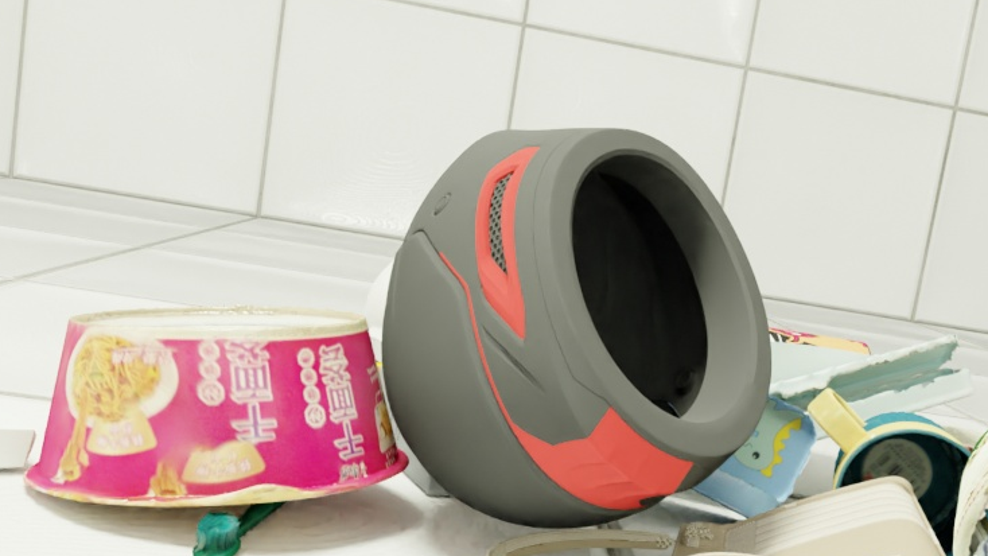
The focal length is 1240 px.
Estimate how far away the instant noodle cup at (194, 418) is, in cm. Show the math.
Edges: (25, 471), (403, 469)
Actual size ≈ 18.4 cm
Size in the image = √((403 - 25)² + (471 - 469)²) = 378 px
Distance from the camera = focal length × actual size / size in the image = 1240 × 18.4 / 378 = 60.4 cm
